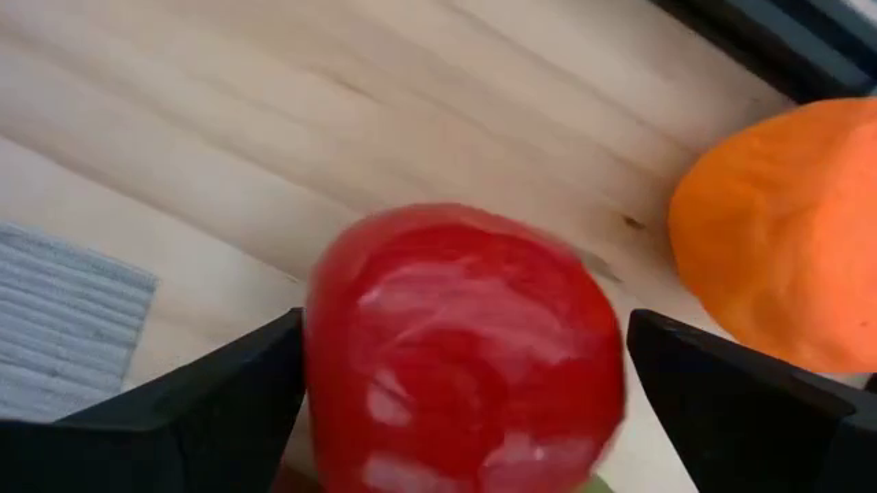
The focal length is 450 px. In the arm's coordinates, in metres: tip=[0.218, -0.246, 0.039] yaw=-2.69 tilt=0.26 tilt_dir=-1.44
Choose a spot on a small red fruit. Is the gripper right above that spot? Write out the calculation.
Small red fruit: at (466, 341)
Where the gripper would land: (478, 325)
Error right in the image ≈ -0.006 m
Error up in the image ≈ 0.003 m
Image right, in the arm's axes = (cos(yaw), sin(yaw)) = (cos(-2.69), sin(-2.69)) = (-0.900, -0.436)
Image up, in the arm's axes = (-sin(yaw), cos(yaw)) = (0.436, -0.900)
Move = error right · image right + error up · image up = -0.006 · (-0.900, -0.436) + 0.003 · (0.436, -0.900) = (0.007, 0.000) m
Target = tip + move = (0.218, -0.246) + (0.007, 0.000) = (0.225, -0.246) m
Distance to move = √(0.007² + 0.000²) = 0.007 m
Lined up (within 0.02 m)? 0.007 < 0.02, so yes
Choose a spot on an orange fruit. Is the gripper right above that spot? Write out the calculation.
Orange fruit: at (787, 234)
Where the gripper would land: (478, 325)
Error right in the image ≈ 0.074 m
Error up in the image ≈ 0.023 m
Image right, in the arm's axes = (cos(yaw), sin(yaw)) = (cos(-2.69), sin(-2.69)) = (-0.900, -0.436)
Image up, in the arm's axes = (-sin(yaw), cos(yaw)) = (0.436, -0.900)
Move = error right · image right + error up · image up = 0.074 · (-0.900, -0.436) + 0.023 · (0.436, -0.900) = (-0.057, -0.053) m
Target = tip + move = (0.218, -0.246) + (-0.057, -0.053) = (0.161, -0.299) m
Distance to move = √((-0.057)² + (-0.053)²) = 0.078 m
Lined up (within 0.02 m)? 0.078 ≥ 0.02, so no
